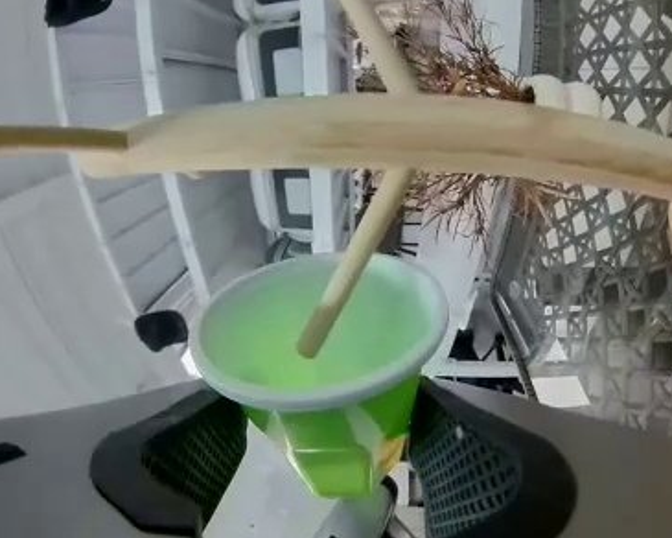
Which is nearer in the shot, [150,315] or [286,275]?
[286,275]

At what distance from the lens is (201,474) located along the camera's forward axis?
66 mm

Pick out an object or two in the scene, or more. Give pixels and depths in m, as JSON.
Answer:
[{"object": "peg", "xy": [363, 244], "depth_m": 0.075}]

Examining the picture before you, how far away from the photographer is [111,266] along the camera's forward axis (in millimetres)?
902

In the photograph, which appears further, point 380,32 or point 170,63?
point 170,63

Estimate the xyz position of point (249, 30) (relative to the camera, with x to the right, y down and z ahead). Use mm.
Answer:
(-224, -616, 556)

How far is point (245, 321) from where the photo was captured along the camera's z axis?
92mm

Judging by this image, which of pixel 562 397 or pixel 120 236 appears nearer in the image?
pixel 562 397

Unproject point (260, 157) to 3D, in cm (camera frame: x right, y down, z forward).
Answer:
(-2.2, -3.2, 7.5)

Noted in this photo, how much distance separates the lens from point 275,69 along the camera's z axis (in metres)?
0.60

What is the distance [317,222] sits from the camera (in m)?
0.67

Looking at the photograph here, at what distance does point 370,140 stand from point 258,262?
1.35 meters

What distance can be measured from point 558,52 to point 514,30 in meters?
0.24

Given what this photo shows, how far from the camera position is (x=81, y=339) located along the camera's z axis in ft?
5.20

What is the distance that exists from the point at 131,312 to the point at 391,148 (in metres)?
1.31

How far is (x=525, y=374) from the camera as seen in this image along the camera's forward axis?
1.115 ft

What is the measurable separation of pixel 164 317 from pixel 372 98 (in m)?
1.14

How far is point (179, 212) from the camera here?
0.71 meters
